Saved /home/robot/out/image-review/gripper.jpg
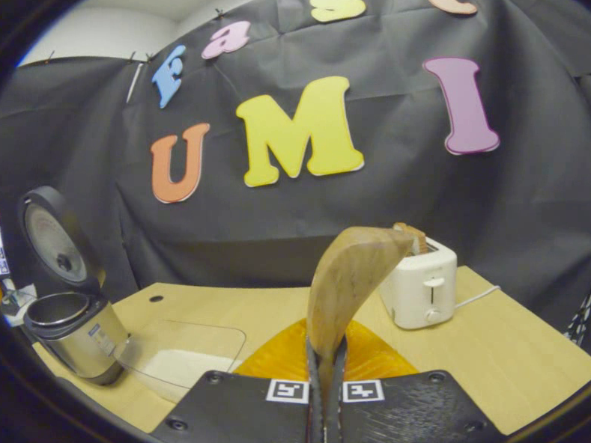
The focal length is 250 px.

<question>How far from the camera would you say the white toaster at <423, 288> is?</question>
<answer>about 36.4 cm</answer>
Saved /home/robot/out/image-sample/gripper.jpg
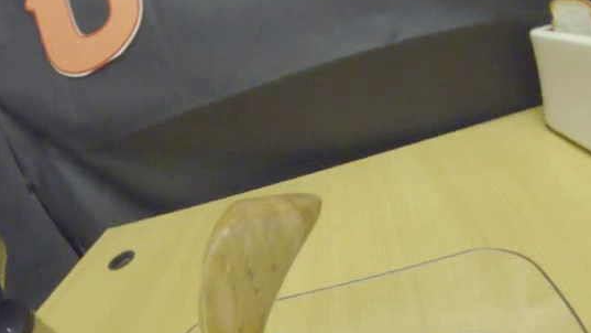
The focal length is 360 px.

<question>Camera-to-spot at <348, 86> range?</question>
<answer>about 54.9 cm</answer>
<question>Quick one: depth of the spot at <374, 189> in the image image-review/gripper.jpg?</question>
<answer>about 55.7 cm</answer>
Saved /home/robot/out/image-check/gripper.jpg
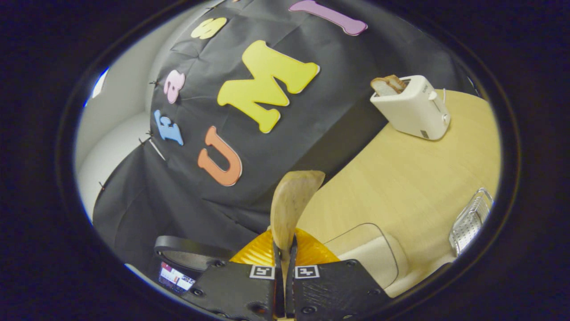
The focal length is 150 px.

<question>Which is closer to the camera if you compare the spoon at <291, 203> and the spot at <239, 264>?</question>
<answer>the spot at <239, 264></answer>
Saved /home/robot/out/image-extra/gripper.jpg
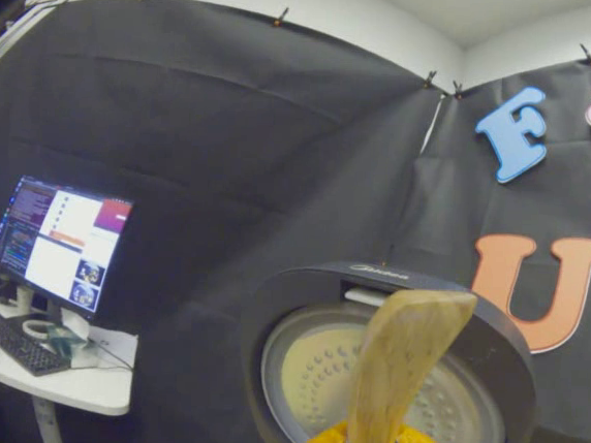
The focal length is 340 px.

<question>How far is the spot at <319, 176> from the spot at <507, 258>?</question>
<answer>about 64.6 cm</answer>
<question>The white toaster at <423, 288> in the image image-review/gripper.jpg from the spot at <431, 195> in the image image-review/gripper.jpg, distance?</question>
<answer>about 27.3 cm</answer>
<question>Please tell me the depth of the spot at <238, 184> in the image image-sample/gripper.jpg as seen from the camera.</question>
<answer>about 68.9 cm</answer>
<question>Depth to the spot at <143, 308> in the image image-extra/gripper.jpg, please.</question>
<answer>about 99.3 cm</answer>
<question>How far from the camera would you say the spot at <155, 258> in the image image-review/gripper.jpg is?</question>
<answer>about 92.9 cm</answer>
